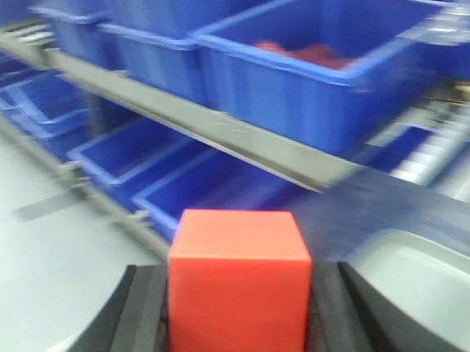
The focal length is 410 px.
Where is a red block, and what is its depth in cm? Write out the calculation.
Pixel: (237, 294)
Edge pixels: (168, 292), (308, 294)
Span in the image = sqrt((308 - 168)**2 + (294 - 292)**2) = 140 px
Real span ~ 3.6 cm
Distance = focal length * real span / span in the image = 410 * 3.6 / 140 = 10.5 cm
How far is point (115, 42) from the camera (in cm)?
114.3
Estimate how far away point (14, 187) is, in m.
2.073
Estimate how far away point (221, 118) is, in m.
0.863
